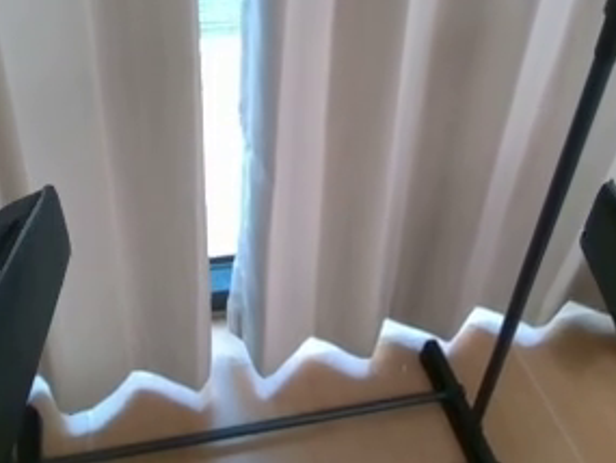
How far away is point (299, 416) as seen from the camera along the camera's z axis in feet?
4.168

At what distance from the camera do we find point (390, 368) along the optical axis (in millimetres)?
1380

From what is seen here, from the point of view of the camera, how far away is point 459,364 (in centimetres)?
139.8

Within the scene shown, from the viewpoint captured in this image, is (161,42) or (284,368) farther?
(284,368)

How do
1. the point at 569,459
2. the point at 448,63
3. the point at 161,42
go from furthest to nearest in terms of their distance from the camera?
the point at 569,459 → the point at 448,63 → the point at 161,42

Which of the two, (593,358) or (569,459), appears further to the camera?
(593,358)

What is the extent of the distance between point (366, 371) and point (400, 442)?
164 mm

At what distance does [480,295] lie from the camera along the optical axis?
1.439 metres

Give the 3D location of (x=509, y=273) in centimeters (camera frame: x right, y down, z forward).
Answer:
(38.8, 8.1, 139.3)

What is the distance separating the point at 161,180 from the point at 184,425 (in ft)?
1.590

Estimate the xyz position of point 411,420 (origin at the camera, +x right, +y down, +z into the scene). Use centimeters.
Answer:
(18.6, 34.3, 129.2)

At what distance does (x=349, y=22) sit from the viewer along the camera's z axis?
3.060 ft

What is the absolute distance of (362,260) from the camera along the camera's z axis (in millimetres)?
1186

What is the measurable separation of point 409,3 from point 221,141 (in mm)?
334

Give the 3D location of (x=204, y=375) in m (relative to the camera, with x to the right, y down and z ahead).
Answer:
(-0.187, 0.256, 1.260)

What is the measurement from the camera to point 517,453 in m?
1.257

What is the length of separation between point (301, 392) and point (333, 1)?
0.720 m

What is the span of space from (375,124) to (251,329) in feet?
1.446

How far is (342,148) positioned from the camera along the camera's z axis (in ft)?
3.477

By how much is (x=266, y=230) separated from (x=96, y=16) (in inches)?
15.10

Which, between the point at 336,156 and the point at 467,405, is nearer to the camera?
the point at 336,156

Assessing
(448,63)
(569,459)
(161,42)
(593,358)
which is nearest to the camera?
(161,42)

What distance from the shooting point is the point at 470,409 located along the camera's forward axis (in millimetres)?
1255
